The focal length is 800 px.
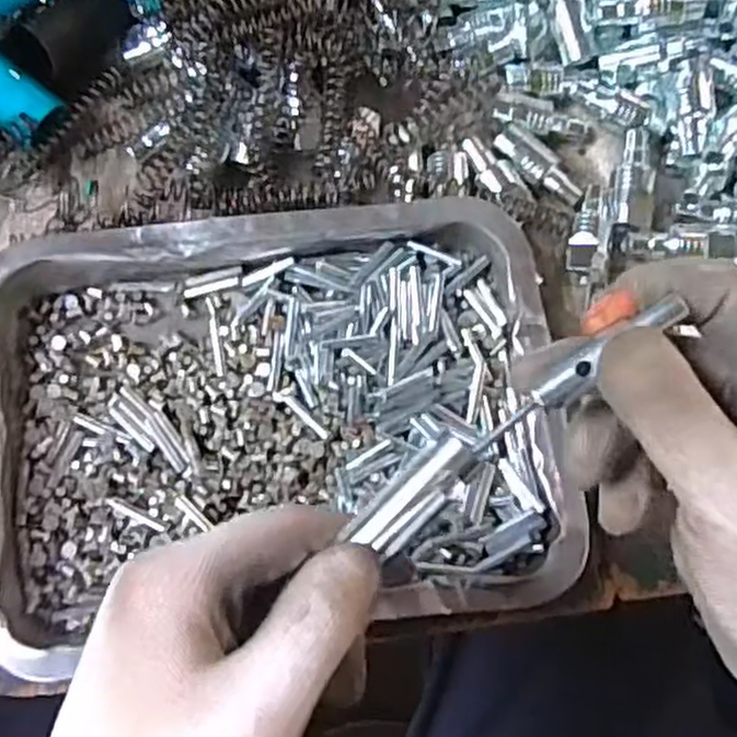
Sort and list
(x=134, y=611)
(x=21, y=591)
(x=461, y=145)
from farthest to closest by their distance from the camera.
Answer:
(x=461, y=145), (x=21, y=591), (x=134, y=611)

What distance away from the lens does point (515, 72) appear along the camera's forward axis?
16.32 inches

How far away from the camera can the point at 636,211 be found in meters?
0.402

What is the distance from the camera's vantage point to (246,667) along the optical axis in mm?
213

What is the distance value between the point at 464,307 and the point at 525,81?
13.0 cm

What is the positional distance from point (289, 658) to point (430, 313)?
200 millimetres

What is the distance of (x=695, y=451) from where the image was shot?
0.729 feet

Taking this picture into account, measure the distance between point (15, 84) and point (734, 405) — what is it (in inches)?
13.96

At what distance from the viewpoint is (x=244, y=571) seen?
23.6cm

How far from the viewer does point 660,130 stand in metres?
0.414

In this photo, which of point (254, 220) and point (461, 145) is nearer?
point (254, 220)

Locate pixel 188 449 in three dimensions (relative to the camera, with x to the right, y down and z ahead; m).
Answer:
(-0.082, 0.036, 0.359)

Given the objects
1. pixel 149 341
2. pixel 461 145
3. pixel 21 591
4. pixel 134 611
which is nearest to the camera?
pixel 134 611

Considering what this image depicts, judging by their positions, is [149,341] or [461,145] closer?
[149,341]

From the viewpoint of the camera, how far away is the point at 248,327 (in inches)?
14.63

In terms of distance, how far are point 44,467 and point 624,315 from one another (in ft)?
0.830

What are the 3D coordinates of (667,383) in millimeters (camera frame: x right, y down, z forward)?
(81, 3, 223)

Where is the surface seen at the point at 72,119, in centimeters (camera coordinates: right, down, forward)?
(-15.5, -13.0, 39.8)

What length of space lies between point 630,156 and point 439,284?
125 millimetres

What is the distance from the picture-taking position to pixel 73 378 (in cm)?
36.0

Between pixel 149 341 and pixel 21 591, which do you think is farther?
pixel 149 341

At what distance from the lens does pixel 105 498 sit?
34.9 cm
